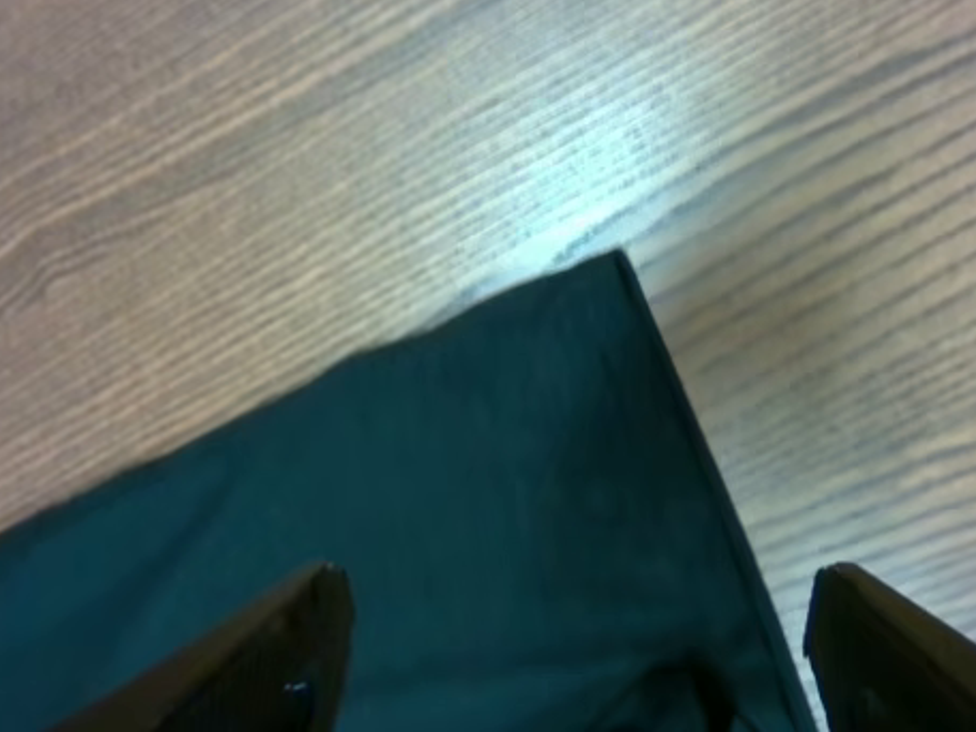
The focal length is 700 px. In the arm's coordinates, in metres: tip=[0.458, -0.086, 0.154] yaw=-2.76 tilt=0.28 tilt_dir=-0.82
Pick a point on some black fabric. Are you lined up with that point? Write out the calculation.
Black fabric: at (482, 465)
Where the gripper would land: (625, 366)
Offset right in the picture ≈ -0.054 m
Offset up in the picture ≈ -0.040 m
Picture right, in the arm's axes = (cos(yaw), sin(yaw)) = (cos(-2.76), sin(-2.76)) = (-0.928, -0.372)
Picture up, in the arm's axes = (-sin(yaw), cos(yaw)) = (0.372, -0.928)
Move = offset right * picture right + offset up * picture up = -0.054 * (-0.928, -0.372) + (-0.040) * (0.372, -0.928) = (0.035, 0.057) m
Target = tip + move = (0.458, -0.086) + (0.035, 0.057) = (0.493, -0.029) m
Length of the move = sqrt(0.035^2 + 0.057^2) = 0.067 m
Lined up (within 0.02 m)? 0.067 >= 0.02, so no
